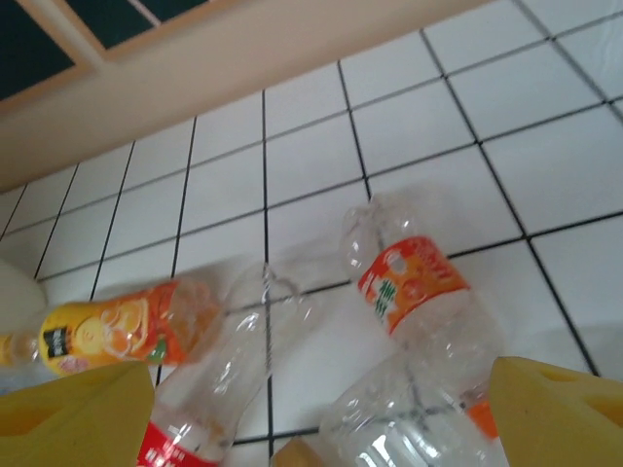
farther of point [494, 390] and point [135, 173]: Point [135, 173].
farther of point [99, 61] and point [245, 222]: Point [99, 61].
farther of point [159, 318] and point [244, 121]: Point [244, 121].
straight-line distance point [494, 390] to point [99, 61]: 52.7 centimeters.
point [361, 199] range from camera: 33.8 centimeters.
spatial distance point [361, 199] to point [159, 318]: 18.9 centimeters.
